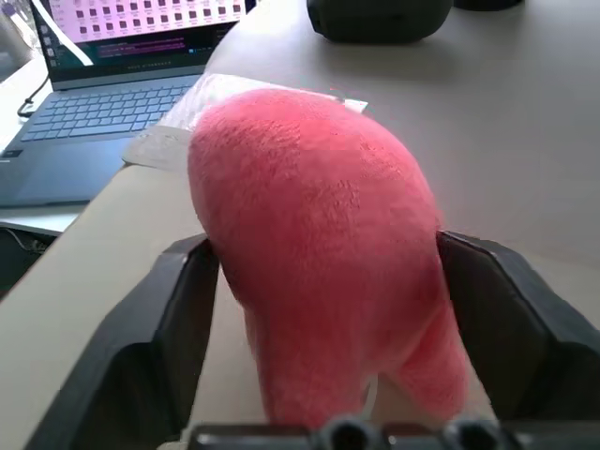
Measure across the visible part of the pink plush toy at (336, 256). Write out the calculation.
Real size ~ 5.4 cm
Opposite edges: (226, 278), (435, 238)
Apparent size = sqrt((435 - 226)**2 + (278 - 238)**2) = 213 px
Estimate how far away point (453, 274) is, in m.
0.093
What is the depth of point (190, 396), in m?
0.074
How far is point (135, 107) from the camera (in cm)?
46.0
